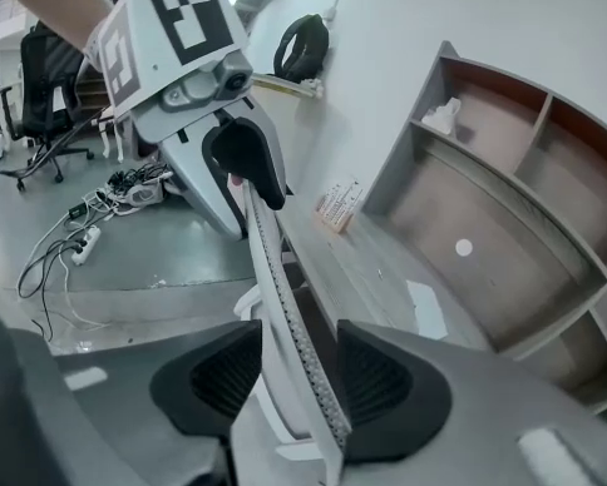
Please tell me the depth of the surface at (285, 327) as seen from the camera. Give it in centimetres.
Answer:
10.5 centimetres
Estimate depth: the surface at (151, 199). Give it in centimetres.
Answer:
87.1 centimetres
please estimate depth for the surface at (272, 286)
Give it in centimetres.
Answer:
11.6 centimetres
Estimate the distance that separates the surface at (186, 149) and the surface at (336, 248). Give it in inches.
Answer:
15.5 inches
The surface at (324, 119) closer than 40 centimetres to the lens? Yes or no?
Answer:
no
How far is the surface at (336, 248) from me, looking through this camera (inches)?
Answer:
18.1 inches
